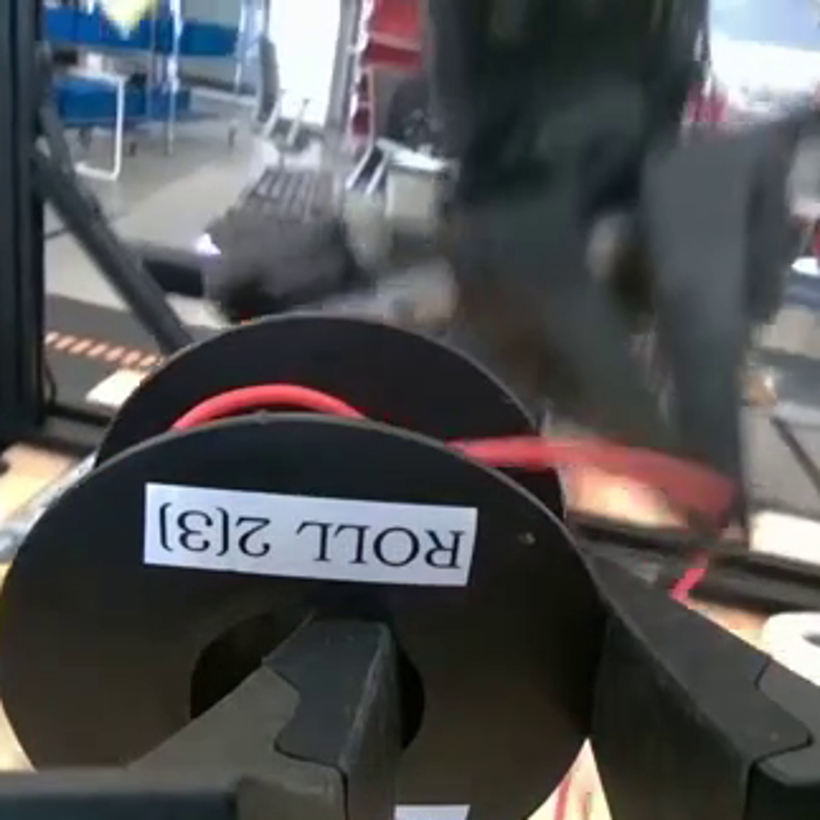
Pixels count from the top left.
Operator: What's the range from the camera to the white label seen at [217, 529]?
Robot: About 0.091m.
Operator: What is the depth value of the round black plastic spool seen at [133, 638]?
Robot: I'd say 0.095m.
Operator: Give an estimate of the overall length of the white label seen at [217, 529].
Robot: Probably 0.036m.
